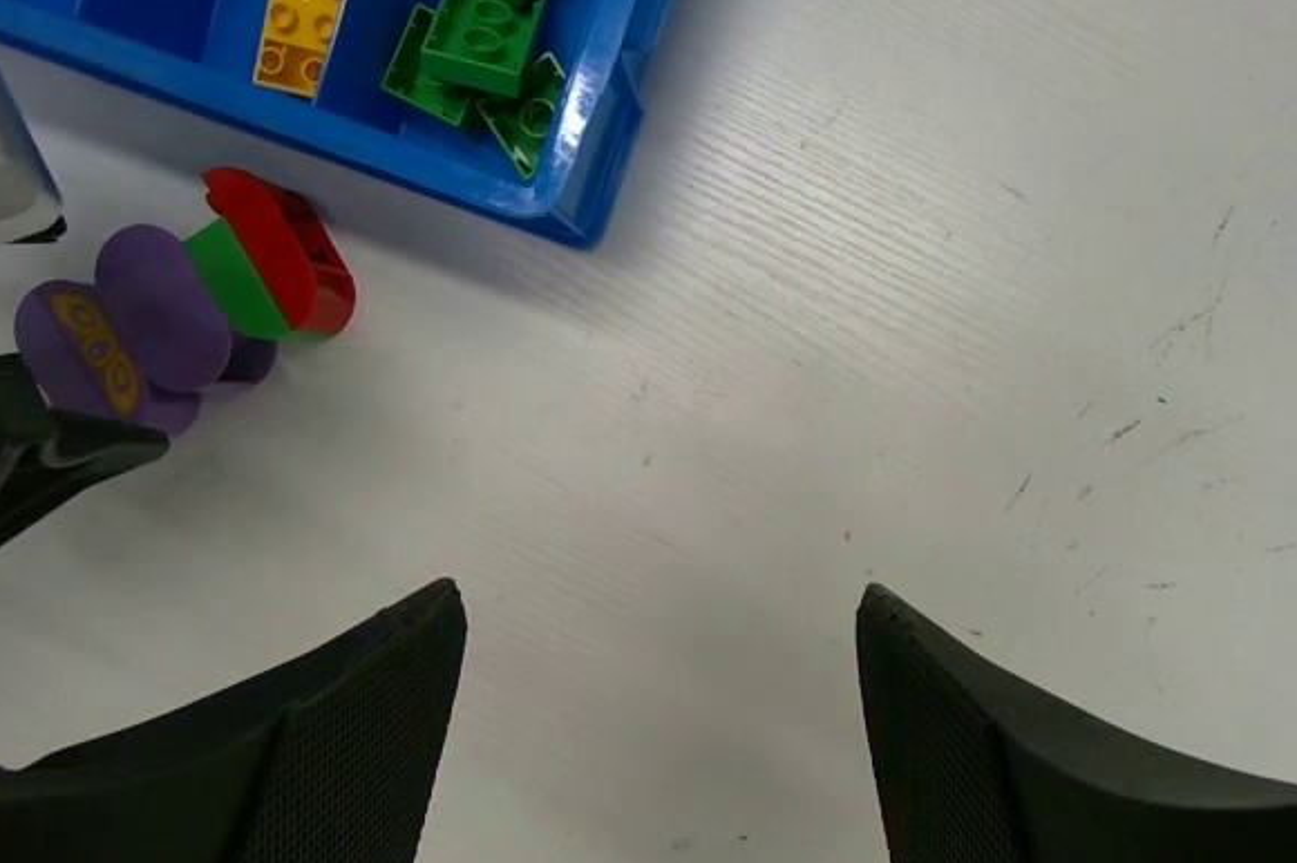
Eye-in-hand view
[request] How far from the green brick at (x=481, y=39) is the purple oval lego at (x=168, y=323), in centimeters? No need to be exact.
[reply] 15 cm
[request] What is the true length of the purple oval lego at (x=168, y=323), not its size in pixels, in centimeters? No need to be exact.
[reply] 6 cm
